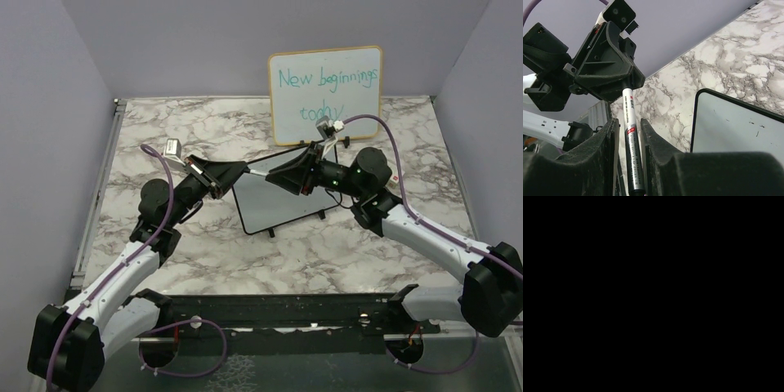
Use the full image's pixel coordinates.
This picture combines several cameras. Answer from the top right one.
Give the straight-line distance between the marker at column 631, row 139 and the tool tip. ~2.1 centimetres
